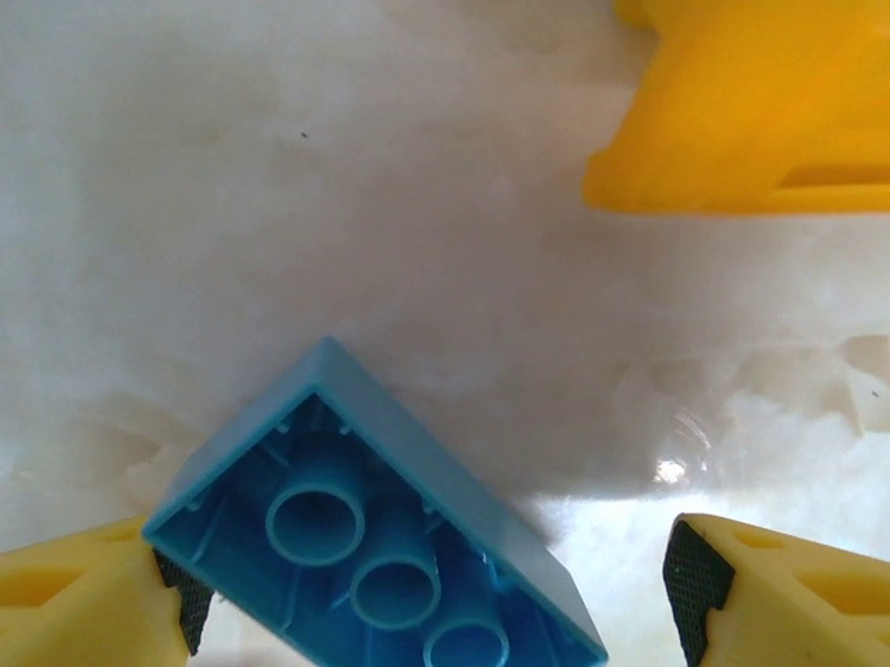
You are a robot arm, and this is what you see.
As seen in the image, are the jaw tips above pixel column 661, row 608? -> Yes.
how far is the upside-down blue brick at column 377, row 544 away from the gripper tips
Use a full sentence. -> Measured at the fingertips, my distance to the upside-down blue brick at column 377, row 544 is 2.0 centimetres.
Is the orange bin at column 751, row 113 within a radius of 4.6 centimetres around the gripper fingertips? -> no
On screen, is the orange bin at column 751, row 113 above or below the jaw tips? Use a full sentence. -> In the image, the orange bin at column 751, row 113 is above the jaw tips.
